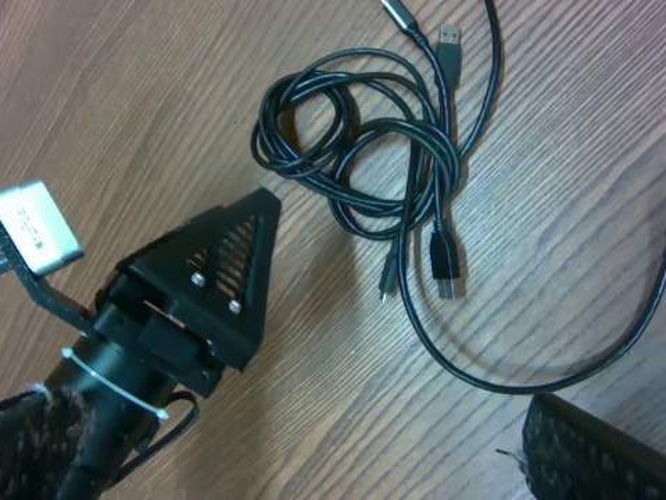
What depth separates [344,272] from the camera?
31.9cm

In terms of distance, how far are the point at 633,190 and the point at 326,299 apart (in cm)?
19.6

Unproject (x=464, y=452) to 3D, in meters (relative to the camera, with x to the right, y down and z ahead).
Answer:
(0.082, 0.128, 0.289)

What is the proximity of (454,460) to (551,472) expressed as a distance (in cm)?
22.6

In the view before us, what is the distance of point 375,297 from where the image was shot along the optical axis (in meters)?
0.31

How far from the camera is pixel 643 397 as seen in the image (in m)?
0.26

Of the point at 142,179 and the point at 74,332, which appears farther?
the point at 74,332

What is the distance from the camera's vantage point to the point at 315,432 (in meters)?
0.33

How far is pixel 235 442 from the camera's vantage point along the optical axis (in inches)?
13.78

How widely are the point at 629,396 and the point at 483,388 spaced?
3.00 inches

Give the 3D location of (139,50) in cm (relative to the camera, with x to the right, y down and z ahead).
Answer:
(-17.3, -17.8, 38.9)

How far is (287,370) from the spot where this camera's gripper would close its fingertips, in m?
0.25

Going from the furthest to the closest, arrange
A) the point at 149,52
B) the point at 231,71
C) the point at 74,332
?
the point at 74,332 > the point at 149,52 > the point at 231,71

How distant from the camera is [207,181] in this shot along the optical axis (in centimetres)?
36.1

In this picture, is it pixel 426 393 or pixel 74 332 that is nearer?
pixel 426 393

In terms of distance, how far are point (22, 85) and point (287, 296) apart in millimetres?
372

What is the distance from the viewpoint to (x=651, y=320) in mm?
255

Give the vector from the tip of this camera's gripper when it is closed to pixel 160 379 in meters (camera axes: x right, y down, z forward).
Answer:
(-0.078, 0.028, 0.118)

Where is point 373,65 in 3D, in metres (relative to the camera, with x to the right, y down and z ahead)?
(0.028, -0.128, 0.313)

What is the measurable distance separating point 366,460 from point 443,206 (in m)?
0.18

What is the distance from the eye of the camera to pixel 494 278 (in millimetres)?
284

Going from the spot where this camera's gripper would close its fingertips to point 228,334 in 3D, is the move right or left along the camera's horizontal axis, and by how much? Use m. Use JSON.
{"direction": "left", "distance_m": 0.042}

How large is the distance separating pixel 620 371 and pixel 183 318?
239 mm

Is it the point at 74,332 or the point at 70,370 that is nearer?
the point at 70,370

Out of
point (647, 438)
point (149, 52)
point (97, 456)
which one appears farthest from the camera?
point (149, 52)

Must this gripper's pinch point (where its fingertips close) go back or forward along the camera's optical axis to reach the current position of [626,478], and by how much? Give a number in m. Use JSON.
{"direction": "back", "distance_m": 0.027}

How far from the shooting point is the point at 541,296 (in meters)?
0.27
